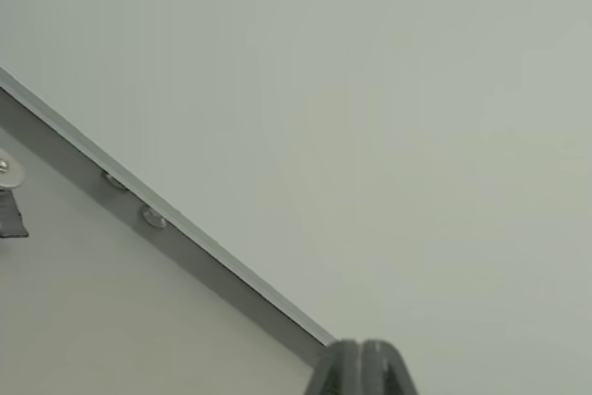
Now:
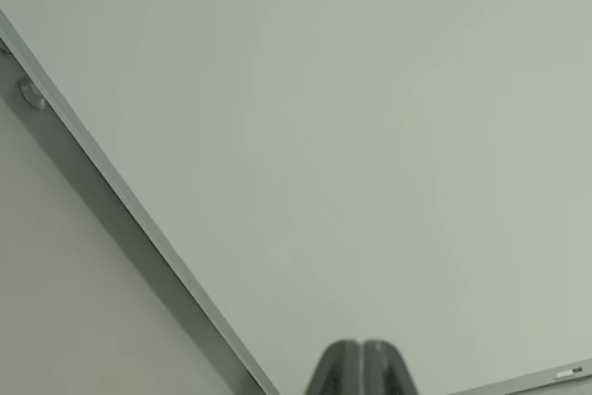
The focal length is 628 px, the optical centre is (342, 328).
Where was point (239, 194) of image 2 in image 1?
[350, 248]
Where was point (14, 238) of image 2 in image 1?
[168, 345]
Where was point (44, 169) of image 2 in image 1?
[177, 278]
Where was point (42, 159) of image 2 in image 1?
[174, 270]
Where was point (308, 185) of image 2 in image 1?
[411, 219]
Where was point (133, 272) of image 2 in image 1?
[276, 347]
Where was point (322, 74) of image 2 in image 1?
[394, 113]
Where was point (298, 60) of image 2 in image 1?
[368, 109]
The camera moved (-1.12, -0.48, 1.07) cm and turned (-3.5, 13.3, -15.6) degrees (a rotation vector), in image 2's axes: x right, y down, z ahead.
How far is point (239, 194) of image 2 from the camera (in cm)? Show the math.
Same point in image 1: (350, 248)
Lens distortion: small
Without the rotation = (350, 248) rotated by (3.5, -13.3, 15.6) degrees = (231, 192)
Parallax in x = 231 - 239 = -8 px, too small to triangulate
Depth ≈ 72.2 cm
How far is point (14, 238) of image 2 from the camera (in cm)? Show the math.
Same point in image 1: (168, 345)
Lens distortion: small
Without the rotation = (168, 345) rotated by (3.5, -13.3, 15.6) degrees = (6, 233)
Parallax in x = 6 - 14 = -8 px, too small to triangulate
Depth ≈ 65.7 cm
